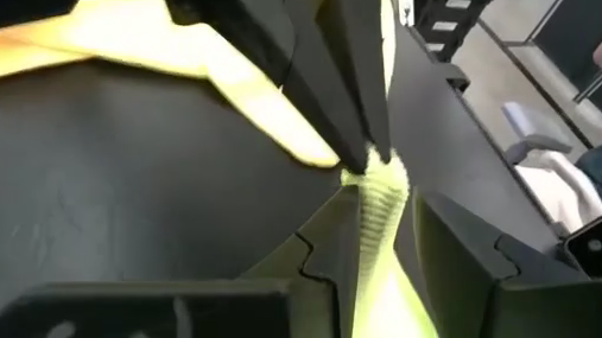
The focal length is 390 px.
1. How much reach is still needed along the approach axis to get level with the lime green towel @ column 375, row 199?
Roughly 0.7 centimeters.
